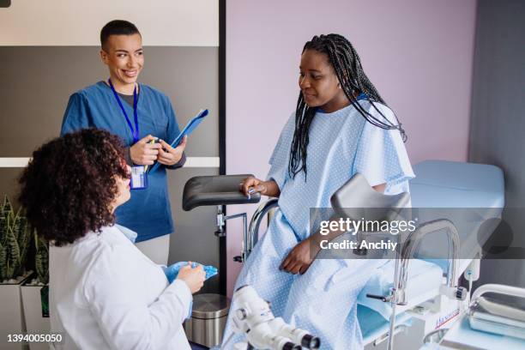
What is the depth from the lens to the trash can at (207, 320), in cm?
257.2
